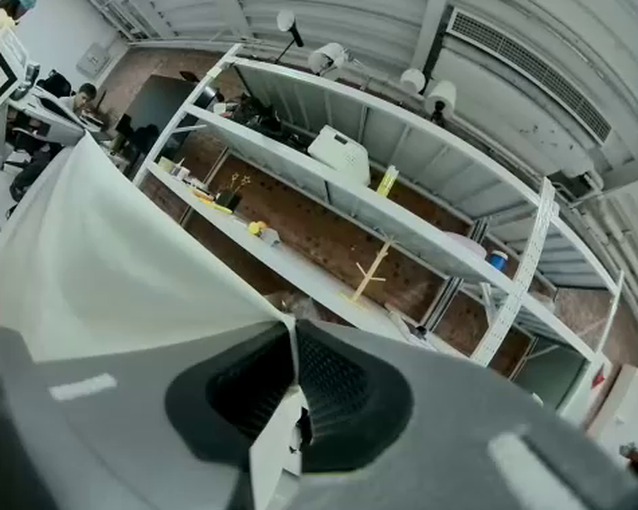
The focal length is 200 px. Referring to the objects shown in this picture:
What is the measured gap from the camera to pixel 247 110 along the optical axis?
91.6 cm

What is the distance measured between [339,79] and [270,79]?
864 millimetres

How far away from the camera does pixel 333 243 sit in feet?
4.563

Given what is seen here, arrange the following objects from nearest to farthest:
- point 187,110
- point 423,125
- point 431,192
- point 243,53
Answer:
point 423,125, point 187,110, point 431,192, point 243,53

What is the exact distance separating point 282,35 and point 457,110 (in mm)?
1868

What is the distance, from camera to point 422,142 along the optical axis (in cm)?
83.5

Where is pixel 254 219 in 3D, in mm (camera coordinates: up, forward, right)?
(262, 1455, -485)

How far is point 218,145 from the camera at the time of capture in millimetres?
1493

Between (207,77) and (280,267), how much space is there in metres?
1.220

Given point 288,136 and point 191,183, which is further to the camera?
point 191,183

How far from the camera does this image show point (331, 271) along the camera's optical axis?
1394 mm

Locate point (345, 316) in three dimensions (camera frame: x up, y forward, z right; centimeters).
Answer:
(-22.4, 74.3, 9.9)

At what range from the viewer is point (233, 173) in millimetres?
1470

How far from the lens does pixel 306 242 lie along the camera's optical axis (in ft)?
4.628

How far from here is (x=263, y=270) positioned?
1440 millimetres

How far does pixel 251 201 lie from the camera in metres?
1.457

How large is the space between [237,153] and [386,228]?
1.262 meters

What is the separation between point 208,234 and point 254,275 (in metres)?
0.524

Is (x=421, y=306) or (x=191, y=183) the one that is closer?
(x=191, y=183)

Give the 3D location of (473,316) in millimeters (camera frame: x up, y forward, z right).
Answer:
(-462, 1278, 1092)

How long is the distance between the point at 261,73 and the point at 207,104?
1.428 feet

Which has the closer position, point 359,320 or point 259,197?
point 359,320

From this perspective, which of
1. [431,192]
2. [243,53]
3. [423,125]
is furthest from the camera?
[243,53]
